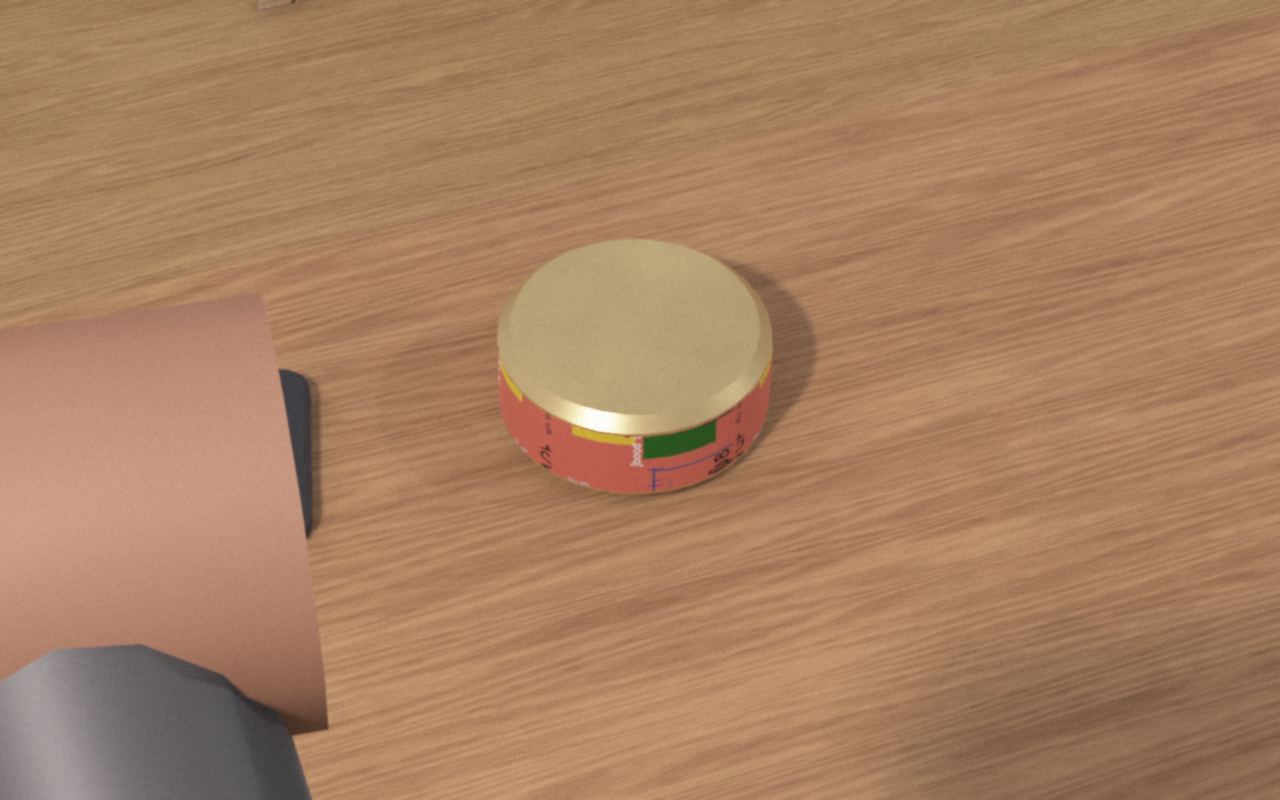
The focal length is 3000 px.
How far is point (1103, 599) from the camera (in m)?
0.895
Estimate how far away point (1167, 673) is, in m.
0.876
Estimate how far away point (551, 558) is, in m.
0.904
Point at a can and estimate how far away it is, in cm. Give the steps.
Pixel: (634, 366)
Opposite edges: (498, 366), (770, 366)
Size in pixels = 770 − 498 = 272 px
True size ≈ 8.3 cm
Distance = focal length × true size / size in pixels = 3000 × 8.3 / 272 = 91.5 cm
